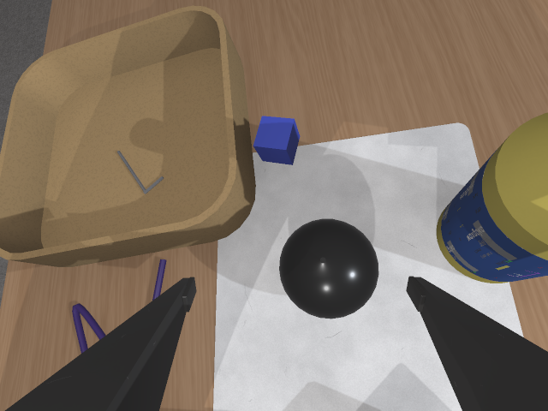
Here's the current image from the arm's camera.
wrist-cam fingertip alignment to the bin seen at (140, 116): 6.3 inches to the left, 1.7 inches up.
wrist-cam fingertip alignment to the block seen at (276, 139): 0.5 inches to the left, 1.5 inches up.
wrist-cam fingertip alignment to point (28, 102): 11.1 inches to the left, 2.3 inches up.
